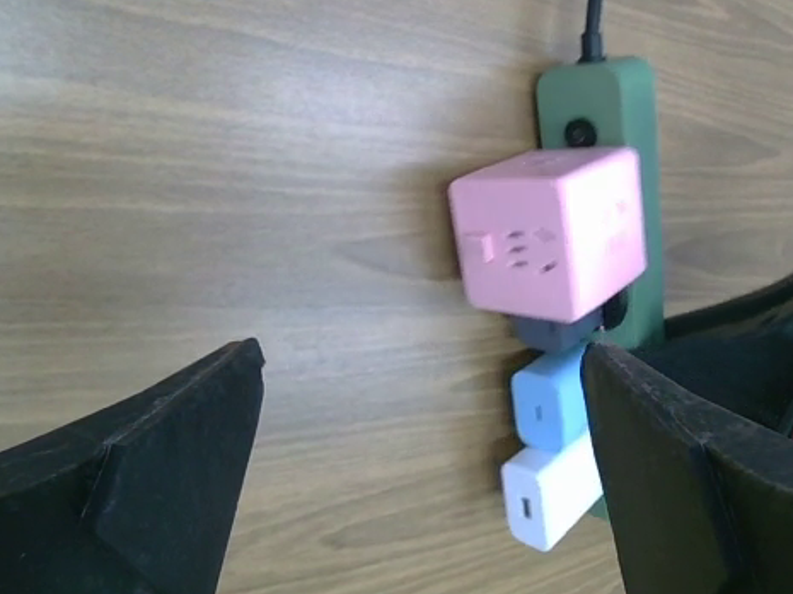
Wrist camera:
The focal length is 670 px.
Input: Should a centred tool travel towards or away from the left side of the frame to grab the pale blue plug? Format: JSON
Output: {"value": "away from"}
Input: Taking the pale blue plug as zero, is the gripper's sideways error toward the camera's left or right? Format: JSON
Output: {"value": "left"}
